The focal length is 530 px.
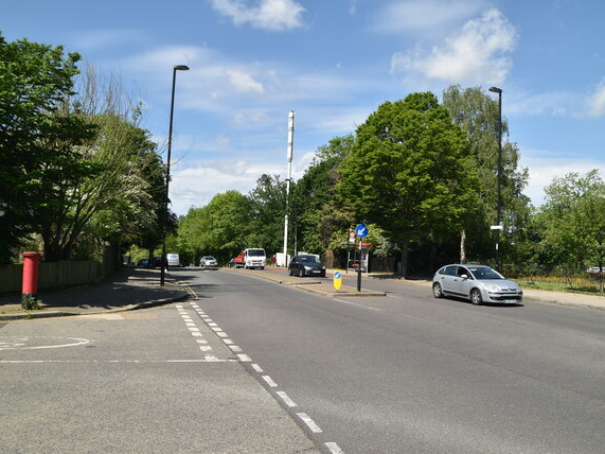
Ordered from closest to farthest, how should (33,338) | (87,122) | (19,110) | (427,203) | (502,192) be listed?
1. (33,338)
2. (19,110)
3. (87,122)
4. (427,203)
5. (502,192)

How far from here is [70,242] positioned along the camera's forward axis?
818 inches

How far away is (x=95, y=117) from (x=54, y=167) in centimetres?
506

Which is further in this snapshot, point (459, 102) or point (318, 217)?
point (318, 217)

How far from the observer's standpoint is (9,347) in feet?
29.9

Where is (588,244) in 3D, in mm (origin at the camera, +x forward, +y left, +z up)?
(23637, -12784, -781)

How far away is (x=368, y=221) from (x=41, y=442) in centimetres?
3495

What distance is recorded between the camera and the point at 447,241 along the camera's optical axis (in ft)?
152

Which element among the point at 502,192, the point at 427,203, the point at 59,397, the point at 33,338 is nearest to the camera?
the point at 59,397

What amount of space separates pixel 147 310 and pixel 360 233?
10.4 metres

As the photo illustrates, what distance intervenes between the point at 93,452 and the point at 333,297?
57.4 feet

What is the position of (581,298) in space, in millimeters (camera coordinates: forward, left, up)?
(22402, -11802, -3029)

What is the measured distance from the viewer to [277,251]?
73.3 meters

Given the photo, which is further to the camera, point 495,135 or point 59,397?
point 495,135

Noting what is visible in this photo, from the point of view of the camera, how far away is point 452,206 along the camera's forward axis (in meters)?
34.1

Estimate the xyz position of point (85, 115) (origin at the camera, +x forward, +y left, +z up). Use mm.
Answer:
(20195, 8298, 4271)

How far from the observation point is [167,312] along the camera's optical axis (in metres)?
15.4

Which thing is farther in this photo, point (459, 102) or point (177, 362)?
point (459, 102)

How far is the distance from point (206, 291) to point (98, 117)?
8.60 meters

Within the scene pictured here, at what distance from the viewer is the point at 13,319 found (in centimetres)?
1276

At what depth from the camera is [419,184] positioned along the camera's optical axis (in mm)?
33976

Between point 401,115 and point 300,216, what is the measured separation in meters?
31.6

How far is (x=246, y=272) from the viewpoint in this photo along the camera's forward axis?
45246 mm
